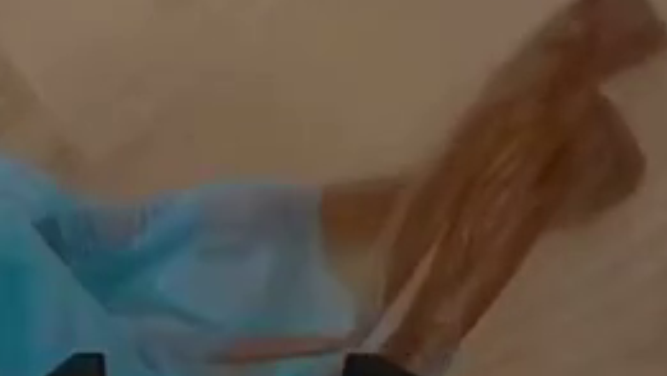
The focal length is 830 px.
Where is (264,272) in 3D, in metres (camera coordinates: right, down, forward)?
(-0.018, 0.021, 0.208)

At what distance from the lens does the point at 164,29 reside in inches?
8.40

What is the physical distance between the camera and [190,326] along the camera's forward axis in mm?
205

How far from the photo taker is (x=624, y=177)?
215 millimetres

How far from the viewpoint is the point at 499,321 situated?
0.693ft

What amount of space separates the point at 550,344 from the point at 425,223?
0.041m

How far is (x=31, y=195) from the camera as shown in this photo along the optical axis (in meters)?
0.205

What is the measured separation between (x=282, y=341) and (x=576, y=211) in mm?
77

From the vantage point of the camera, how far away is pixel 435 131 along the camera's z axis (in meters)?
0.214

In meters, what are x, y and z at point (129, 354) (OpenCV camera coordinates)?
(-0.051, 0.041, 0.200)

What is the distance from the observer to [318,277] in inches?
8.24

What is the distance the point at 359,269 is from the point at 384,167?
1.02 inches

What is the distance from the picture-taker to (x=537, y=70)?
21.6cm

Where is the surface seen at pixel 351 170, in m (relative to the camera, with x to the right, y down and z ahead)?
(0.004, -0.004, 0.212)

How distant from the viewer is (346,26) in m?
0.215

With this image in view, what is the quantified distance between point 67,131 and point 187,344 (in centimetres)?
6.4

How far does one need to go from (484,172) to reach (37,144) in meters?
0.114

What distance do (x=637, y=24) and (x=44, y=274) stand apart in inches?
6.11
